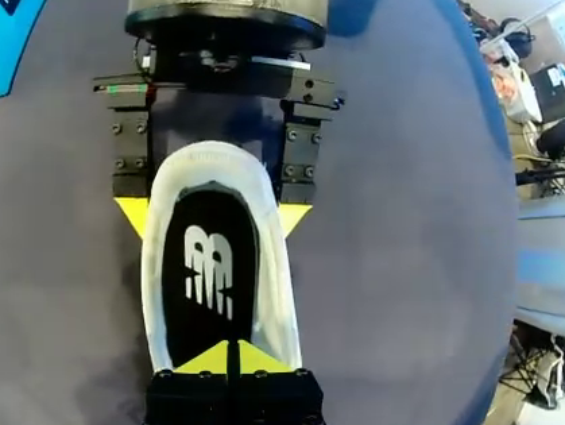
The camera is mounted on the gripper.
Find the real distance, not the image one, between point (86, 107) and the black insole near (208, 281).
[A] 9.5 cm
[B] 18.1 cm
[B] 18.1 cm
For point (82, 381) and point (123, 33), whose distance to the camera is larger?
[A] point (82, 381)
[B] point (123, 33)
[B] point (123, 33)
Please report the distance between the lens and the black insole near (208, 281).
[A] 4.8 cm
[B] 16.7 cm
[C] 2.6 cm
[D] 9.0 cm
[B] 16.7 cm
what depth is point (76, 89) at
[A] 12.0 cm
[B] 18.7 cm
[C] 5.0 cm
[D] 7.7 cm
[B] 18.7 cm
Find out if point (86, 107) is farther than 50 cm from the camera
[A] No
[B] Yes
[A] No
What distance separates point (58, 342) from the camera?
[A] 32.8 cm
[B] 16.5 cm
[B] 16.5 cm
Point (30, 306) is how far from the camera?
[A] 16.0 cm
[B] 32.7 cm
[A] 16.0 cm
